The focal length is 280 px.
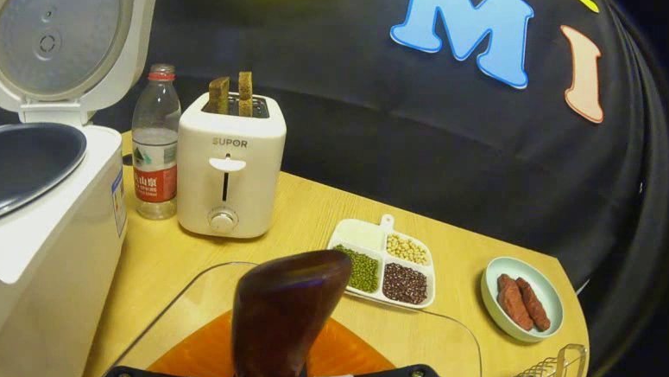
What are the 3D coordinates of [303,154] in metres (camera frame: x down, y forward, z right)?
(-0.088, 0.623, -0.069)

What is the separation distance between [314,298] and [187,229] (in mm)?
326

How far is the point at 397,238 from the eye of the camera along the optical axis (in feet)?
1.407

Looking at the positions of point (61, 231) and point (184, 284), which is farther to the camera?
point (184, 284)

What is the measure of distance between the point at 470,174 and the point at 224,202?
0.552 meters

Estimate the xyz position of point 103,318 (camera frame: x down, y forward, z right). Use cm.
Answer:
(15.7, 18.0, -22.6)

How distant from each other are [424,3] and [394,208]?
1.681ft

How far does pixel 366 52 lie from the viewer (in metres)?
0.521

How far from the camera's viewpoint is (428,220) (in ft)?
1.750

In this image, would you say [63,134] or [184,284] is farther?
[184,284]

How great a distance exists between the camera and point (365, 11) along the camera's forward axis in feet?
1.566

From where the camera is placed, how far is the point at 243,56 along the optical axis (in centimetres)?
51.0

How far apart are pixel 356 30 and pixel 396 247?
48.0cm

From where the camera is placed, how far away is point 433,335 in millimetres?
277

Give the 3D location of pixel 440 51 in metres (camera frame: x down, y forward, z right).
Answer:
(-0.331, 0.511, 0.252)

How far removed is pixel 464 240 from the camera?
49.5 centimetres

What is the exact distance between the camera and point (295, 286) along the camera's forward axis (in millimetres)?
62

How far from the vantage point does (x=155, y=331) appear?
0.198 m

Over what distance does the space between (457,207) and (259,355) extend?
0.668 meters

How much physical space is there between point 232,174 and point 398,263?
0.260 meters

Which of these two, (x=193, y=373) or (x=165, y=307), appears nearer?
(x=193, y=373)

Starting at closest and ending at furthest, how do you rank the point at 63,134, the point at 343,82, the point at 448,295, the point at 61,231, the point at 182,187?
the point at 61,231
the point at 63,134
the point at 182,187
the point at 448,295
the point at 343,82

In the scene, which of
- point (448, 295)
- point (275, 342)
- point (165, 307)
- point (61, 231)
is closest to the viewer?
point (275, 342)
